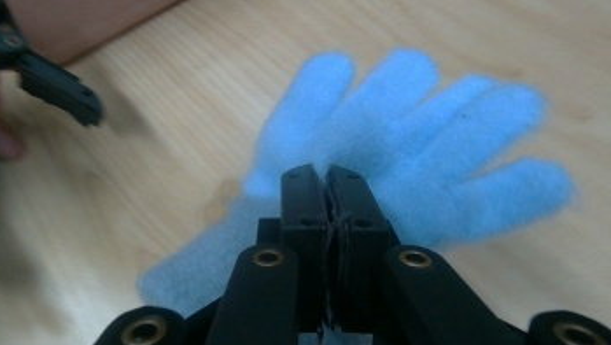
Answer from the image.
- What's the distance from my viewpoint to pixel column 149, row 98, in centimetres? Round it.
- 23 centimetres
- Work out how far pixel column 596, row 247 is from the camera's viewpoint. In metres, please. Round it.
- 0.18 metres
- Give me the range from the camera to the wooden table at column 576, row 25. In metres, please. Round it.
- 0.25 metres
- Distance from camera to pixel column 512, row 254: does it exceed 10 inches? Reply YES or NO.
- NO
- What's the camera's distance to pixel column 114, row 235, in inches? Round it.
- 7 inches
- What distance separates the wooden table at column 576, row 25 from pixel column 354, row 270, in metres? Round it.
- 0.26 metres
